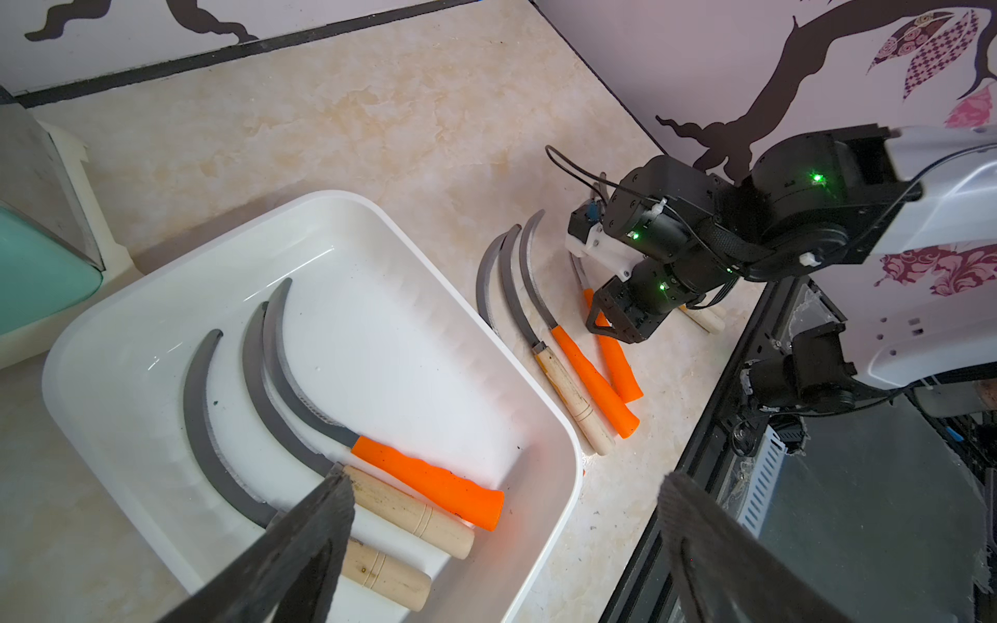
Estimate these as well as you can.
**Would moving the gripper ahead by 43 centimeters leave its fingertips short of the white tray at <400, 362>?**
No

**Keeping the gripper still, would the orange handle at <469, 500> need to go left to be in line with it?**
No

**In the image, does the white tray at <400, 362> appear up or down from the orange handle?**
up

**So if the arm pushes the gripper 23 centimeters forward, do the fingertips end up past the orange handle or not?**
Yes

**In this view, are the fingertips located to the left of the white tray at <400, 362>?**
No

